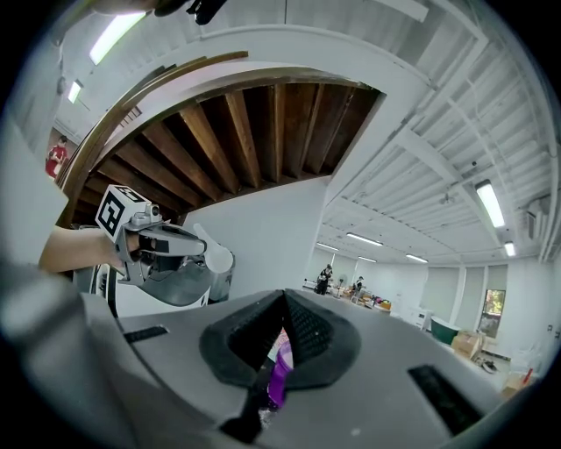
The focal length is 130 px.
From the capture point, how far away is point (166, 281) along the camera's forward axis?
34.5 cm

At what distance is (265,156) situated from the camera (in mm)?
1231

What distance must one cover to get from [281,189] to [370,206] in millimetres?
1900

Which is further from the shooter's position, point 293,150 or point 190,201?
point 190,201

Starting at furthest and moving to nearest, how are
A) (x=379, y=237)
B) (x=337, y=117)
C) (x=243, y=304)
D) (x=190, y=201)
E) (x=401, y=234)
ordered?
(x=379, y=237)
(x=401, y=234)
(x=190, y=201)
(x=337, y=117)
(x=243, y=304)

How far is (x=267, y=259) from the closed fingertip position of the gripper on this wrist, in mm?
1589

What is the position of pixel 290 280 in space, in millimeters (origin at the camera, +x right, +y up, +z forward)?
(87, -723, 1655)

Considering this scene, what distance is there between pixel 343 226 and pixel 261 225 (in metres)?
3.159

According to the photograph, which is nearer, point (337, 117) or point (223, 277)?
point (337, 117)

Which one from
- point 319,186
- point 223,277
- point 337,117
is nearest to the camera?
point 337,117

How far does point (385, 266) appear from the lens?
4.953m

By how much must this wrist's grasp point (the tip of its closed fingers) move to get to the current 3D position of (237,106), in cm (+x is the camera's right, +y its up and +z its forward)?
(-27.7, 78.6, 52.5)

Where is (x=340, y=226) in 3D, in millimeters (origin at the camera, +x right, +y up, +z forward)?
(1816, -56, 4054)

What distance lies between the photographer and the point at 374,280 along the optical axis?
5.000 meters

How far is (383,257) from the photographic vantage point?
468.2 centimetres

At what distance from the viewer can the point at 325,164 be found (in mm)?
1692

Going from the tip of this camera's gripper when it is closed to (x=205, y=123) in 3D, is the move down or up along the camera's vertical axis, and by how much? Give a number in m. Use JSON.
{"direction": "up", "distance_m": 0.741}

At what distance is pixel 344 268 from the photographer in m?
5.166

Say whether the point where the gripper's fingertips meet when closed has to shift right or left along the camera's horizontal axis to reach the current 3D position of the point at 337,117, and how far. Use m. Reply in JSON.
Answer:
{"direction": "right", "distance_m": 0.445}

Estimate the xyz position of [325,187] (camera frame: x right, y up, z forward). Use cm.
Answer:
(60.1, 54.4, 182.2)

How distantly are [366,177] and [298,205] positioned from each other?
111.3 centimetres

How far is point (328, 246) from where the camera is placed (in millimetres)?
5086

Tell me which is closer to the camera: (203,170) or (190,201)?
(203,170)

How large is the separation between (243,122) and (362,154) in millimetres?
1110

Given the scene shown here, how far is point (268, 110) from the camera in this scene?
718 millimetres

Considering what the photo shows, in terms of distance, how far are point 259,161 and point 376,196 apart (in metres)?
2.019

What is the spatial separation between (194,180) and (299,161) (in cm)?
109.6
